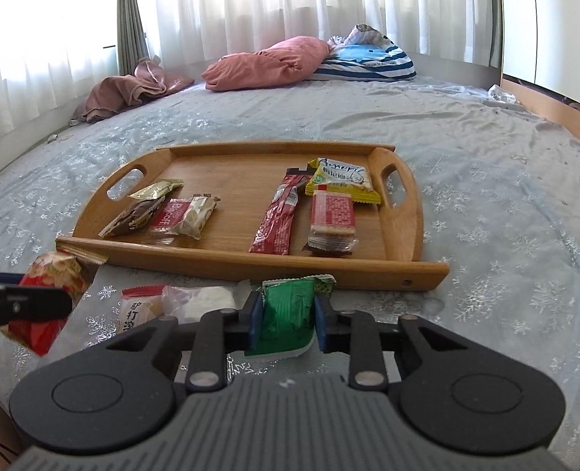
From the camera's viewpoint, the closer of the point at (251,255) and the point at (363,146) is the point at (251,255).
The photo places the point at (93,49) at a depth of 110.4 cm.
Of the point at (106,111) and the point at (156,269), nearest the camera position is the point at (156,269).
